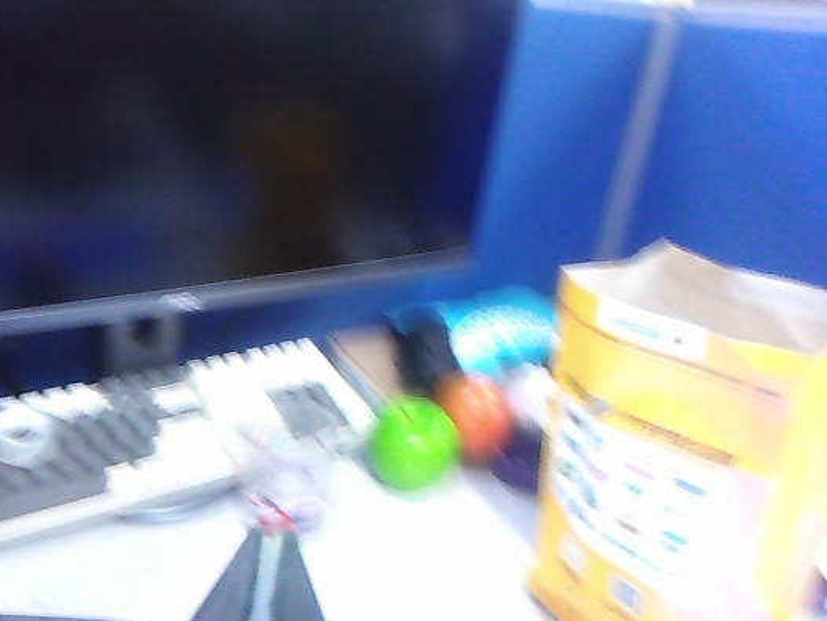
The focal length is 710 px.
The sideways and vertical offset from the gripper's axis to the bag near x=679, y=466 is 8 inches right and 9 inches down.
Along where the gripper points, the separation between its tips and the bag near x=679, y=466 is 9 inches.
